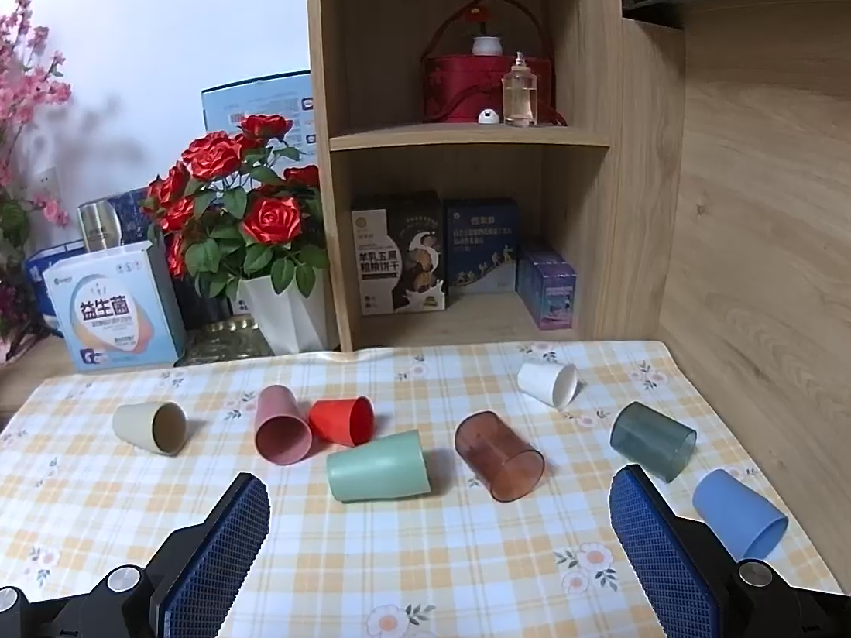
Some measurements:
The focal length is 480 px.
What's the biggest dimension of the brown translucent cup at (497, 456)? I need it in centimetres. Roughly 11.1 cm.
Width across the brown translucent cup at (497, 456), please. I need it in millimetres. Somewhere near 63 mm.
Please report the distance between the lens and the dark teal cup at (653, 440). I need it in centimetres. It's about 50.7 cm away.
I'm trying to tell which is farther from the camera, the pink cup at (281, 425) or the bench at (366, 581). The pink cup is further away.
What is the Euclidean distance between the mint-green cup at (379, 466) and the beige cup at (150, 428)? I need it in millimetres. Straight line: 313 mm.
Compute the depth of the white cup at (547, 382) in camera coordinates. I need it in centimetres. It's roughly 63.4 cm from the lens.
